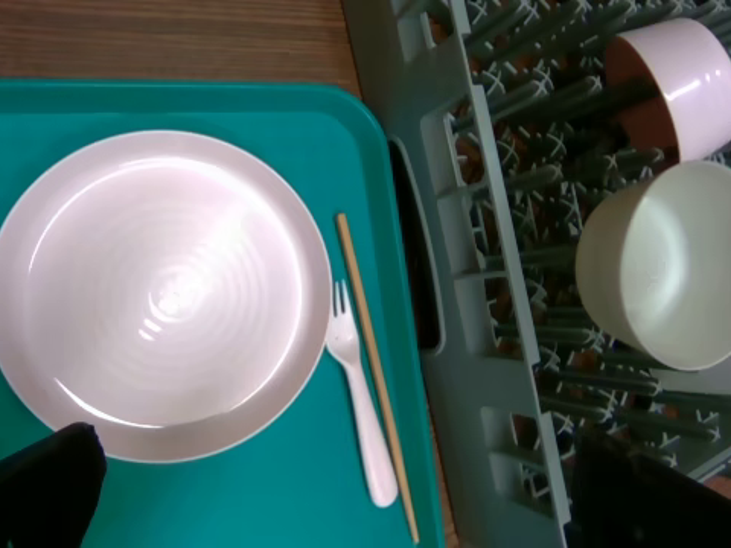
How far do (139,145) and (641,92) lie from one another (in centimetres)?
33.9

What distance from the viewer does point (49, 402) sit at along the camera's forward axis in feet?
0.810

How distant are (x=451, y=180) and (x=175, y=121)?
17.4cm

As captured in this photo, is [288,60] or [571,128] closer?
[288,60]

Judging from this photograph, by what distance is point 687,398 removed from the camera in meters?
0.422

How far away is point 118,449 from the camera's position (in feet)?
0.847

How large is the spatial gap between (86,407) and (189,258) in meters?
0.100

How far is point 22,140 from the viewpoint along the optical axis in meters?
0.261

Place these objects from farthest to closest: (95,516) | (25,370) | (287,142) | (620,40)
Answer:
1. (620,40)
2. (287,142)
3. (95,516)
4. (25,370)

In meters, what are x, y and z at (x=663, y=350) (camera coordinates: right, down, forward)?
(0.171, 0.044, 0.292)

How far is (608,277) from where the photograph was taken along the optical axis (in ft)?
0.926

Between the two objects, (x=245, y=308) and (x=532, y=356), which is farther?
(x=245, y=308)

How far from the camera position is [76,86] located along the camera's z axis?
0.868ft

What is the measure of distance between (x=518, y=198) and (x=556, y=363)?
0.131 m

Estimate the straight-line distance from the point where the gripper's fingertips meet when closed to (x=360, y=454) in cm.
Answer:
25.9

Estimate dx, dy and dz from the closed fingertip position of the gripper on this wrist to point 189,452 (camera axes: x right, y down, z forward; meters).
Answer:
(-0.093, 0.067, 0.177)

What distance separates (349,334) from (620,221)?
176mm

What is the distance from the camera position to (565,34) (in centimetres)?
40.5

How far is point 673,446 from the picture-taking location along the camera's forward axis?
444mm

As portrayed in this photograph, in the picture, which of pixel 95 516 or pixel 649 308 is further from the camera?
pixel 649 308

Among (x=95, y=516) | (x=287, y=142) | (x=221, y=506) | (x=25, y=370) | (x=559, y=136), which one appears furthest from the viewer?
(x=559, y=136)

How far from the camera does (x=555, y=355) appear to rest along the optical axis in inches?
14.93

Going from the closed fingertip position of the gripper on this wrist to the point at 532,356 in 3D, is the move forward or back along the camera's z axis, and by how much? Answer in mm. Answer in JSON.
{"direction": "forward", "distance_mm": 187}

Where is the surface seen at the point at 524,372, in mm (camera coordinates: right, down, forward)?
(89, 56, 284)

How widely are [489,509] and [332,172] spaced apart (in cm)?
25.1

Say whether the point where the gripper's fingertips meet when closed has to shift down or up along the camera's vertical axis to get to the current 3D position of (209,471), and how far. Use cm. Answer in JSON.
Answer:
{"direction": "down", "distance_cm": 8.6}

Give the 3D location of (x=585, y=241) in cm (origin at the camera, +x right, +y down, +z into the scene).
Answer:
(13.1, -2.0, 30.2)
